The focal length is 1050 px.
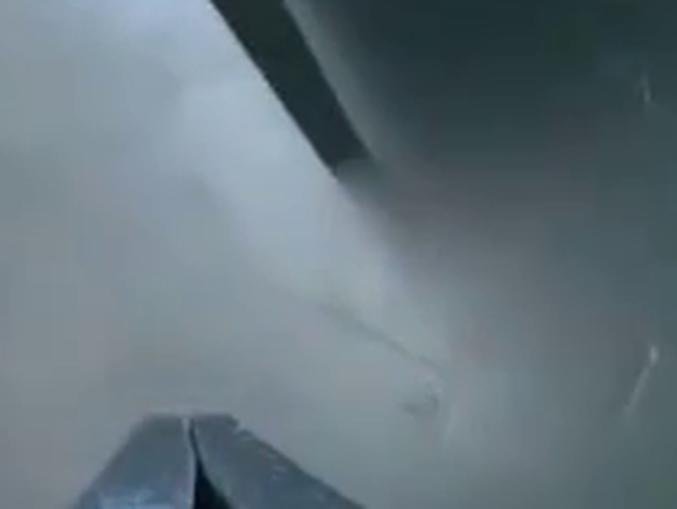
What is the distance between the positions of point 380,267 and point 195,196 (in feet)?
0.182

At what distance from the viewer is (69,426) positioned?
290mm

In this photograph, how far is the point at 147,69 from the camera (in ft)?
1.006

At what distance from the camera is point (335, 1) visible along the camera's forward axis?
300 mm

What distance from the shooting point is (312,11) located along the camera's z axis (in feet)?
0.989

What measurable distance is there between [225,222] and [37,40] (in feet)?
0.284

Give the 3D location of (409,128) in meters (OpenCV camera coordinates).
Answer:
(0.017, -0.033, 0.290)

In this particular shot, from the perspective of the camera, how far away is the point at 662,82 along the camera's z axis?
11.02 inches

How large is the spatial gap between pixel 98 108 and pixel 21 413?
0.093m

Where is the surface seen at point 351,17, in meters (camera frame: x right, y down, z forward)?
(0.002, -0.065, 0.298)

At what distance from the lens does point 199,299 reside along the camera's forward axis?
290 mm

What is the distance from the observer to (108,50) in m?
0.310

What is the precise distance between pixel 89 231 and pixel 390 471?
108 millimetres

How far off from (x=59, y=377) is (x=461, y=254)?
0.378 ft

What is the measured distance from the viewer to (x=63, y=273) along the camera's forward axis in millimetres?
299

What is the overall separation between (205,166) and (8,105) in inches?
2.72

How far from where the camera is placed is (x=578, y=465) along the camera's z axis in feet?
0.874

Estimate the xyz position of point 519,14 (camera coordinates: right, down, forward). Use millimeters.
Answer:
(44, -62, 290)
